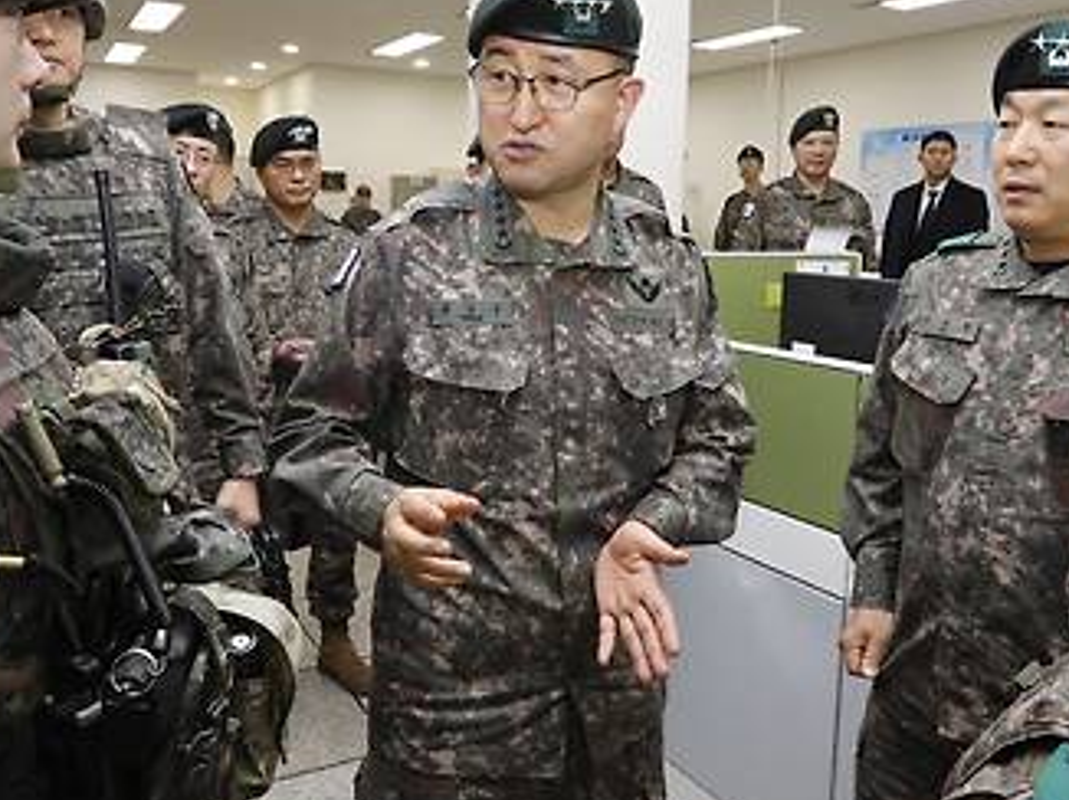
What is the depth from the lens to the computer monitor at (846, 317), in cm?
261.1
